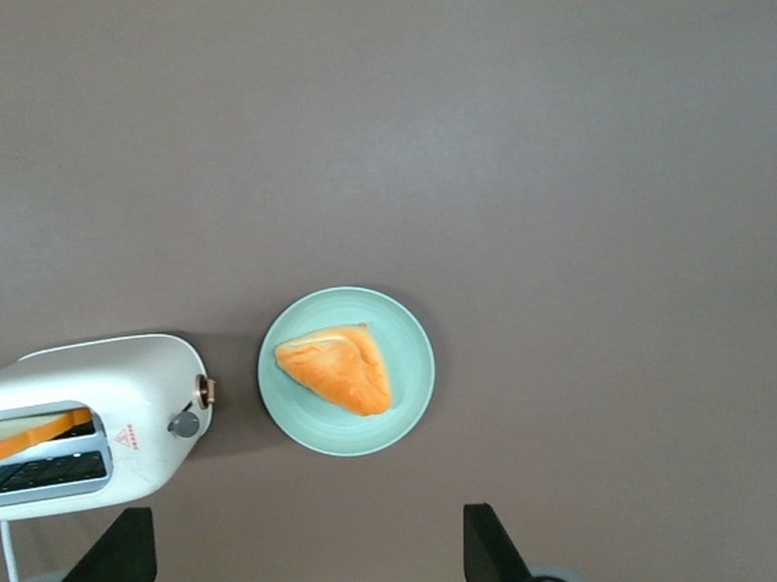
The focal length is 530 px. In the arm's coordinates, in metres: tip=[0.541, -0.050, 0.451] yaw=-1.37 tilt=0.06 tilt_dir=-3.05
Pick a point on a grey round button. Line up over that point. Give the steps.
Grey round button: pixel (184, 425)
Going straight down, the gripper lands at: (342, 295)
Offset right in the picture ≈ -0.143 m
Offset up in the picture ≈ -0.095 m
Picture right, in the arm's axes = (cos(yaw), sin(yaw)) = (cos(-1.37), sin(-1.37)) = (0.199, -0.980)
Picture up, in the arm's axes = (-sin(yaw), cos(yaw)) = (0.980, 0.199)
Move = offset right × picture right + offset up × picture up = -0.143 × (0.199, -0.980) + (-0.095) × (0.980, 0.199) = (-0.122, 0.121) m
Target = tip + move = (0.541, -0.050) + (-0.122, 0.121) = (0.419, 0.071) m
Length of the move = √((-0.122)² + 0.121²) = 0.172 m
Already lined up (within 0.02 m)? 0.172 ≥ 0.02, so no
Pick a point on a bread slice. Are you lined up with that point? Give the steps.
Bread slice: pixel (336, 361)
Going straight down, the gripper lands at: (342, 295)
Offset right in the picture ≈ -0.007 m
Offset up in the picture ≈ -0.066 m
Picture right, in the arm's axes = (cos(yaw), sin(yaw)) = (cos(-1.37), sin(-1.37)) = (0.199, -0.980)
Picture up, in the arm's axes = (-sin(yaw), cos(yaw)) = (0.980, 0.199)
Move = offset right × picture right + offset up × picture up = -0.007 × (0.199, -0.980) + (-0.066) × (0.980, 0.199) = (-0.066, -0.006) m
Target = tip + move = (0.541, -0.050) + (-0.066, -0.006) = (0.475, -0.056) m
Length of the move = √((-0.066)² + (-0.006)²) = 0.066 m
Lined up (within 0.02 m)? 0.066 ≥ 0.02, so no
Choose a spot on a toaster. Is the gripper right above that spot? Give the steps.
Toaster: pixel (145, 387)
Going straight down, the gripper lands at: (342, 295)
Offset right in the picture ≈ -0.175 m
Offset up in the picture ≈ -0.059 m
Picture right, in the arm's axes = (cos(yaw), sin(yaw)) = (cos(-1.37), sin(-1.37)) = (0.199, -0.980)
Picture up, in the arm's axes = (-sin(yaw), cos(yaw)) = (0.980, 0.199)
Move = offset right × picture right + offset up × picture up = -0.175 × (0.199, -0.980) + (-0.059) × (0.980, 0.199) = (-0.093, 0.160) m
Target = tip + move = (0.541, -0.050) + (-0.093, 0.160) = (0.448, 0.110) m
Length of the move = √((-0.093)² + 0.160²) = 0.185 m
Lined up (within 0.02 m)? 0.185 ≥ 0.02, so no
